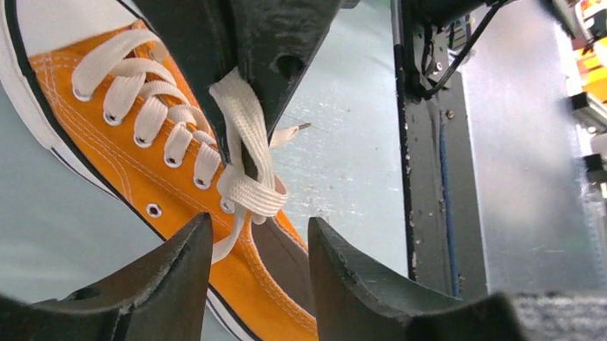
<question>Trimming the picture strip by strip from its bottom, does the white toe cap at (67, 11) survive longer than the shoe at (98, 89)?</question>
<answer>yes</answer>
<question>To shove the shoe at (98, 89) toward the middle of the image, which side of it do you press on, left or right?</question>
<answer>left</answer>
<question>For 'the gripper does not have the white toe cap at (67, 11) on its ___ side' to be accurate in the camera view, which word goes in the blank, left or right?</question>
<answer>right</answer>
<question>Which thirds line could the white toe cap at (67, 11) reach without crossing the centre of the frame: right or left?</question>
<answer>left</answer>
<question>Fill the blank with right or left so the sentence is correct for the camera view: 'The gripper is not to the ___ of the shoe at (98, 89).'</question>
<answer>left</answer>
